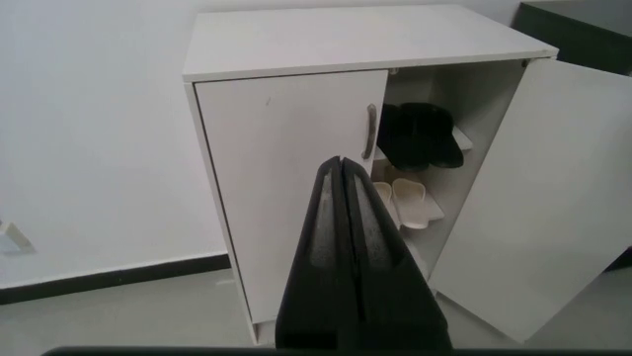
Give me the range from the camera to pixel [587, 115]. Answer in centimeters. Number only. 45.3
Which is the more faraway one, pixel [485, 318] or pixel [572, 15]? pixel [485, 318]
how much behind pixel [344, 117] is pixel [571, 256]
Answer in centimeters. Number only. 12.6
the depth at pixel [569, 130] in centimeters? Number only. 47.7
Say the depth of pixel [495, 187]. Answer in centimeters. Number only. 59.5
